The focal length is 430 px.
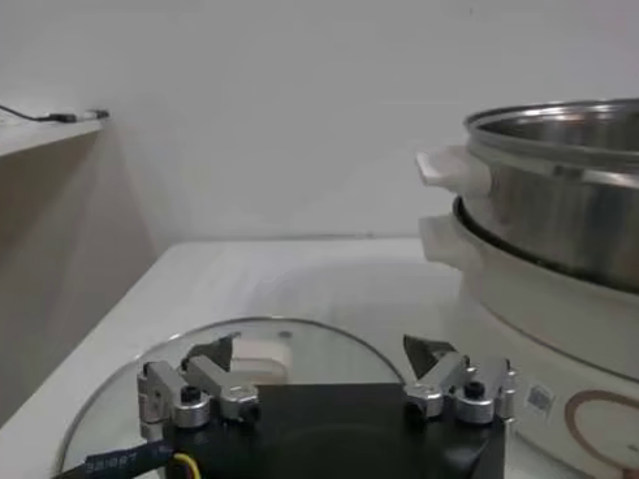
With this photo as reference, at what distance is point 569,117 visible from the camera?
0.425 m

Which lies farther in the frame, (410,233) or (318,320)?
(410,233)

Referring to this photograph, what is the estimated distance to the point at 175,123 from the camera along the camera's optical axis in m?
0.657

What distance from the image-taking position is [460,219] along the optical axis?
345 mm

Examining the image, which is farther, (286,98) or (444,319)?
(286,98)

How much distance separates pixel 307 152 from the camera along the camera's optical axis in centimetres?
66.4

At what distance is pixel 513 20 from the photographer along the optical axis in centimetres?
58.2

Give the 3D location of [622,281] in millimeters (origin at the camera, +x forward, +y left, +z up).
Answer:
(235, -162, -23)

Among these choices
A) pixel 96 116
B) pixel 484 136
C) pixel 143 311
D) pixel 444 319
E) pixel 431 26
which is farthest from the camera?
pixel 96 116

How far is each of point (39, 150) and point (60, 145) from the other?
4.0cm

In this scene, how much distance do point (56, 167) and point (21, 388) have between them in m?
0.526

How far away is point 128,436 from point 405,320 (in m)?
0.296

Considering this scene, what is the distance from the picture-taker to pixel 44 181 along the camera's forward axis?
701 millimetres

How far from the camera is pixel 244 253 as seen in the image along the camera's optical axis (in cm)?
66.5

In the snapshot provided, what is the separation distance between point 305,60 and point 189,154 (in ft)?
0.757

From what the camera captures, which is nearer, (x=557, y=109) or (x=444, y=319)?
(x=557, y=109)

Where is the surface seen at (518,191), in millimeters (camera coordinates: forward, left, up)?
(273, -124, 30)

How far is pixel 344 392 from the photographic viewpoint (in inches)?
7.02

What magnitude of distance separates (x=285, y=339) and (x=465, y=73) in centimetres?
44.5

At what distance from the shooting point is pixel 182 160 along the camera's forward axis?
26.71 inches

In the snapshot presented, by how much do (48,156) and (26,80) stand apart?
0.120 meters

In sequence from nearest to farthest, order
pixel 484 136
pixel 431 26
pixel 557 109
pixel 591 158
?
pixel 591 158 → pixel 484 136 → pixel 557 109 → pixel 431 26

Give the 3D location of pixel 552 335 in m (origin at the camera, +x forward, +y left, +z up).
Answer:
(0.281, -0.149, -0.061)
